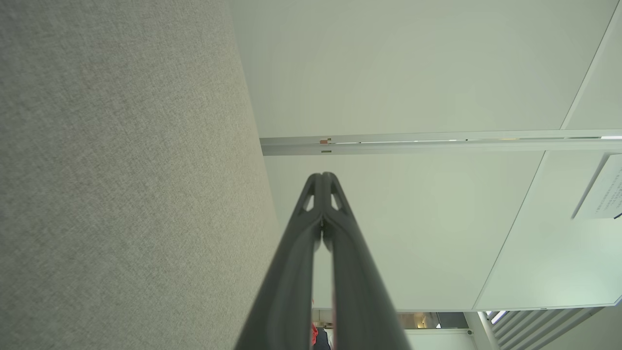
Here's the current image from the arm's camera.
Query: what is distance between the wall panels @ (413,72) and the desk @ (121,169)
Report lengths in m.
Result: ~0.687 m.
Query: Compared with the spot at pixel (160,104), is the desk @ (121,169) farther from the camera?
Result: No.
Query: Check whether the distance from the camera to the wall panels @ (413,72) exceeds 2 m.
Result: No.
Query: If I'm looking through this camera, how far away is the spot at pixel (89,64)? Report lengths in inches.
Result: ~5.6 in.
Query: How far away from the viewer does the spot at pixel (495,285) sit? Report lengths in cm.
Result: ~103.5 cm.
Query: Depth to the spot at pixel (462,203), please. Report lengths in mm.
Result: ~843 mm.
